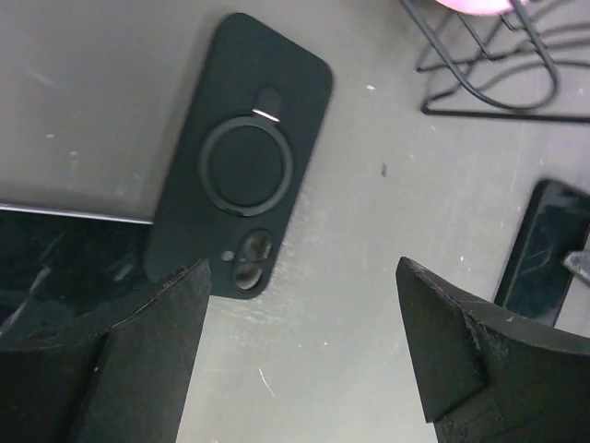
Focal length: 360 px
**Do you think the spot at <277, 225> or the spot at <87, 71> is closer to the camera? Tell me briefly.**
The closer one is the spot at <87, 71>.

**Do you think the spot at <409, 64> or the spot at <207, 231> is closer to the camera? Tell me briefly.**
The closer one is the spot at <207, 231>.

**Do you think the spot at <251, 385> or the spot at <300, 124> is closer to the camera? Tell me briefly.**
The closer one is the spot at <300, 124>.

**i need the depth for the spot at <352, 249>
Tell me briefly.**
Depth: 0.260 metres.

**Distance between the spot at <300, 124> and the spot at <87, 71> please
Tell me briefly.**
Approximately 0.112 metres.

